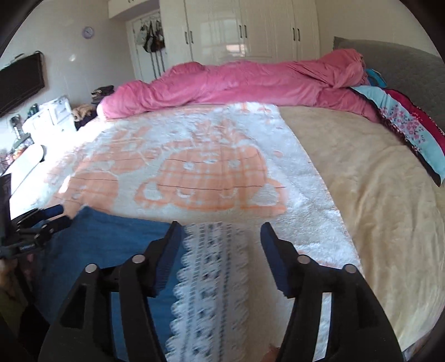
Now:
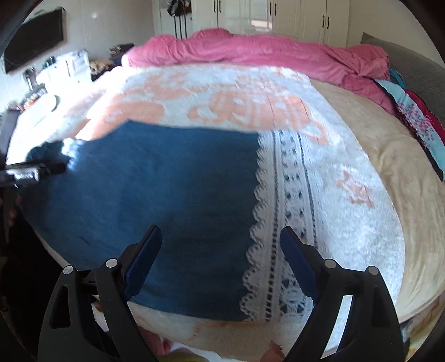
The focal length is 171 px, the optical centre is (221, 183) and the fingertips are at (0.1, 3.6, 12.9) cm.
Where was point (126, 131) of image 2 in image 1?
[83, 219]
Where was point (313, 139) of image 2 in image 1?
[264, 212]
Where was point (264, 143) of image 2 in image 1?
[190, 246]
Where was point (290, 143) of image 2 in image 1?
[218, 242]
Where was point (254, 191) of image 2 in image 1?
[171, 308]
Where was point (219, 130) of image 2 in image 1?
[157, 221]
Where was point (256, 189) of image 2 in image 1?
[172, 306]
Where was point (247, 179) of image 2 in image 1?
[167, 296]
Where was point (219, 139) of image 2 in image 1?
[157, 233]
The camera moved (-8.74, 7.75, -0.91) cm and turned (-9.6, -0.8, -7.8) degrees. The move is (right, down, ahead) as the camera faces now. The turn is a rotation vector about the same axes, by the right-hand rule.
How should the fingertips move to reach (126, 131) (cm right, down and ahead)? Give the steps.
Same point in image 1: (83, 219)
Lens distortion: too large to triangulate
Depth ≈ 23.7 cm
Right of the camera ≈ -15.4 cm
Down from the camera ≈ -8.3 cm
Offset = (right, down, depth) − fingertips = (-15.4, -8.3, 23.7) − (0.1, 3.6, 12.9) = (-15.5, -11.9, 10.8) cm
Between the fingers? no
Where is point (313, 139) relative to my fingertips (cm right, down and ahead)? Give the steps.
Same point in image 1: (264, 212)
Lens distortion: too large to triangulate
Depth ≈ 23.6 cm
Right of the camera ≈ 14.5 cm
Down from the camera ≈ -6.8 cm
Offset = (right, down, depth) − fingertips = (14.5, -6.8, 23.6) − (0.1, 3.6, 12.9) = (14.4, -10.4, 10.7) cm
Between the fingers? no
